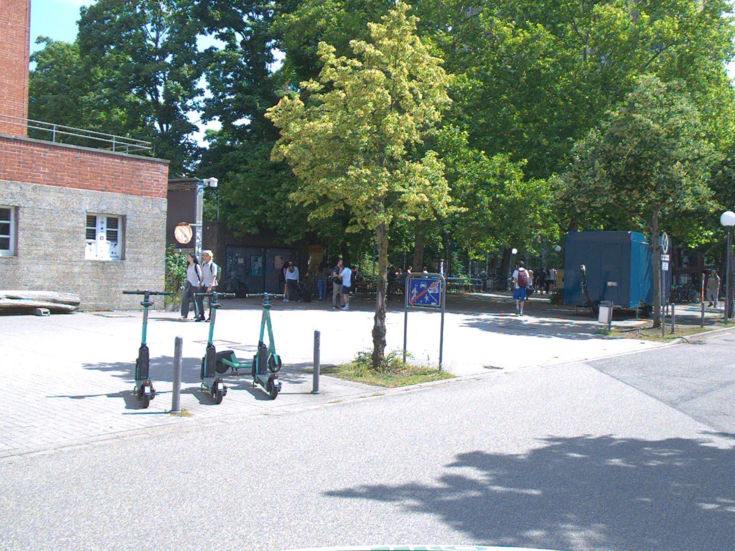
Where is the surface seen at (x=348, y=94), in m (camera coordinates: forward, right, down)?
(12.78, -0.32, -2.98)

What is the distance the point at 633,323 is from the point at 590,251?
3.30m

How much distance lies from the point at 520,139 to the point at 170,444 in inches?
1289

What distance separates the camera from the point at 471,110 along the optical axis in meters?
29.0

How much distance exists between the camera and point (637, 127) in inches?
867

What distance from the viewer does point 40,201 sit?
61.8 feet

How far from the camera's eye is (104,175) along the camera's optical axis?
20144 mm

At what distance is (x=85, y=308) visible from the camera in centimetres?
1983

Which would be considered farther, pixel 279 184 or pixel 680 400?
pixel 279 184

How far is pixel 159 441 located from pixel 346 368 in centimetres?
538

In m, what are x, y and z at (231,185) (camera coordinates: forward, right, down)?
(31.49, -5.74, -3.62)

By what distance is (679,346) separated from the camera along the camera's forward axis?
19.1 m

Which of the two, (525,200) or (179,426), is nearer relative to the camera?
(179,426)

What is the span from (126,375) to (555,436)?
6.13 metres

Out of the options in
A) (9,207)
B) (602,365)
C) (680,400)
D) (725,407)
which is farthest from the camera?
(9,207)

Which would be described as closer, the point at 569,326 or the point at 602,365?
the point at 602,365

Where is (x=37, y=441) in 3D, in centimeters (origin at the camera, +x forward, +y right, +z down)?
(695, -304, 146)

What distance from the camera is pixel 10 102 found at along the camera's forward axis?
1078 inches

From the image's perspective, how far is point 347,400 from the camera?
970 centimetres

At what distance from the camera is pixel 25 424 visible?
7509mm

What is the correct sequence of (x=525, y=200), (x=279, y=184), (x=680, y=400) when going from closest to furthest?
(x=680, y=400), (x=525, y=200), (x=279, y=184)

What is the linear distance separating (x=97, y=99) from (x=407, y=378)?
2735cm

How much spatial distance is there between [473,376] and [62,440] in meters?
6.86
